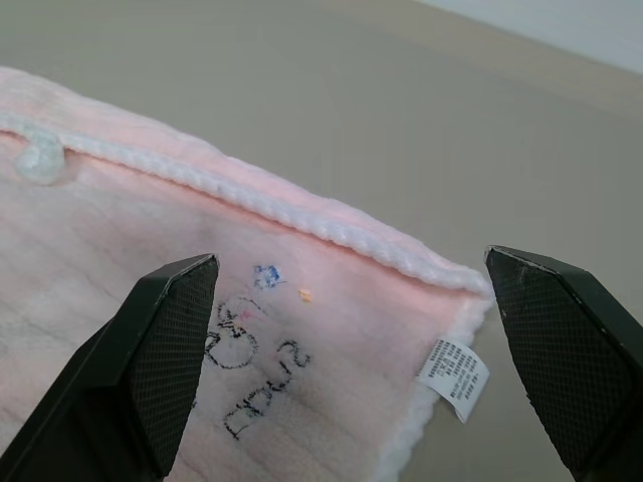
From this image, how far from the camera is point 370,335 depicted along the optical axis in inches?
6.16

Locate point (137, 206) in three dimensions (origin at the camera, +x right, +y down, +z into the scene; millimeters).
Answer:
(-87, -16, 191)

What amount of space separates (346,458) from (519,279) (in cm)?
7.8

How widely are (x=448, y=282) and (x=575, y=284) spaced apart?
105mm

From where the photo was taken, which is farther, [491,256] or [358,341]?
[358,341]

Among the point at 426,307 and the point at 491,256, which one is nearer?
the point at 491,256

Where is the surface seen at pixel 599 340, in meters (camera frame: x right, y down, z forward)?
(0.045, 0.016, 0.064)

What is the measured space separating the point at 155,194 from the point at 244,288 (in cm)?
7.5

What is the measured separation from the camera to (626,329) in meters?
0.063

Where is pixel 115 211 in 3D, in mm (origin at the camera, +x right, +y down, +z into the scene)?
(-96, -13, 187)

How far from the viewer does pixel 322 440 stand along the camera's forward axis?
0.415ft

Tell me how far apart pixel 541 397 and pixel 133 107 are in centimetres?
26.9

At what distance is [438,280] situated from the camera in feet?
0.574

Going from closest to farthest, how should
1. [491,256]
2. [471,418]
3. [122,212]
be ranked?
[491,256] < [471,418] < [122,212]

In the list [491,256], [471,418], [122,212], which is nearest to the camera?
[491,256]

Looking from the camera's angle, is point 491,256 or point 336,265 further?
point 336,265

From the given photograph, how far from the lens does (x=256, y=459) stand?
0.120 metres

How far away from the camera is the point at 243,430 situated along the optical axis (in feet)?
0.412

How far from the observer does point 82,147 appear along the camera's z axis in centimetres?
21.0

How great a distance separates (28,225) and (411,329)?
0.563 feet

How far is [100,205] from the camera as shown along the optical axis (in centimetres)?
18.9

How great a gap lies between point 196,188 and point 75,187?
5.8 centimetres

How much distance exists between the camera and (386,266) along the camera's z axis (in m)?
0.182
